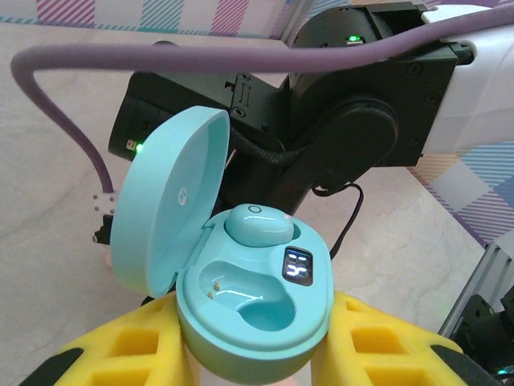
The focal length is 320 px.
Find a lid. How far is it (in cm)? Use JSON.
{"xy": [181, 144], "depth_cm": 6.6}
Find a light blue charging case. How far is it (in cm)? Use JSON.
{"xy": [254, 318], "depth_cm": 7.8}
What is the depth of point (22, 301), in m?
0.265
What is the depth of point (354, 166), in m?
0.147
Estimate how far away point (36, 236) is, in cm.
30.1
